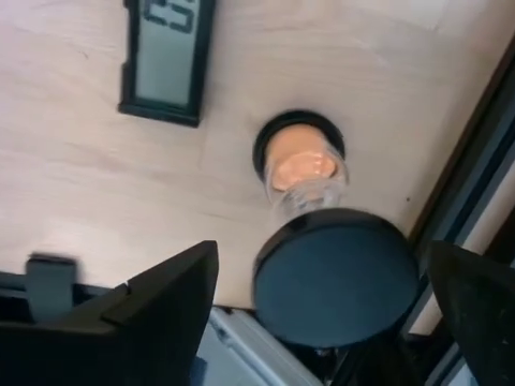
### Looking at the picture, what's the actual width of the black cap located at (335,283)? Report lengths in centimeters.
4.9 centimetres.

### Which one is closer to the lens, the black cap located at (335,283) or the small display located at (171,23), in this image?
The black cap.

